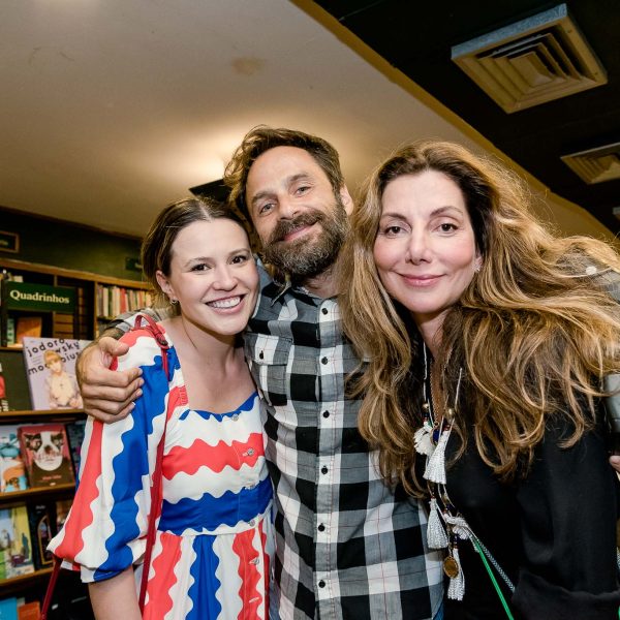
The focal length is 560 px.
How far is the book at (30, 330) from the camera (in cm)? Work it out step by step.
Edges: (20, 317), (20, 344)
Actual size: about 22.8 cm
Size in the image = 344 - 317 = 27 px
Distance = focal length * actual size / size in the image = 560 * 22.8 / 27 = 472.9 cm
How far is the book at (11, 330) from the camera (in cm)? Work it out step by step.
Edges: (10, 317), (10, 345)
Actual size: about 23.3 cm
Size in the image = 345 - 317 = 28 px
Distance = focal length * actual size / size in the image = 560 * 23.3 / 28 = 466.0 cm
